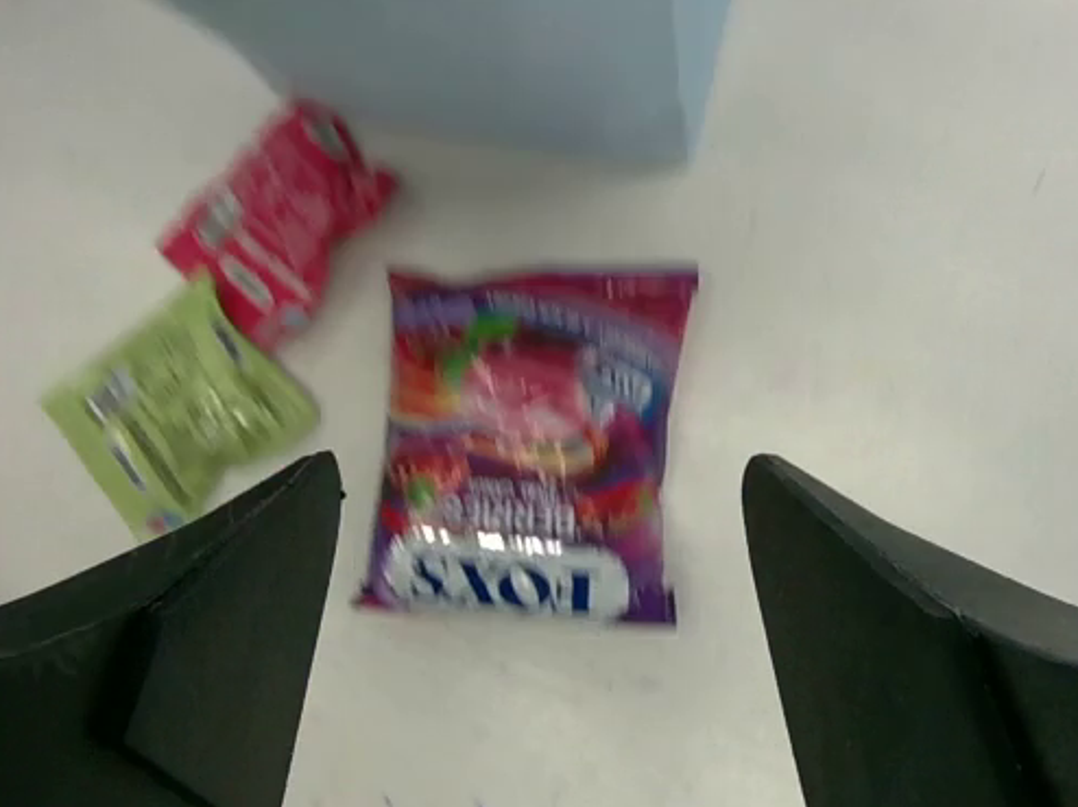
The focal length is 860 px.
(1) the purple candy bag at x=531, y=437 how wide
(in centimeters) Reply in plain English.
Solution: The span of the purple candy bag at x=531, y=437 from edge to edge is 11.7 cm.
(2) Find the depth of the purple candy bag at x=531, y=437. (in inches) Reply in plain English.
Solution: The camera is separated from the purple candy bag at x=531, y=437 by 13.7 in.
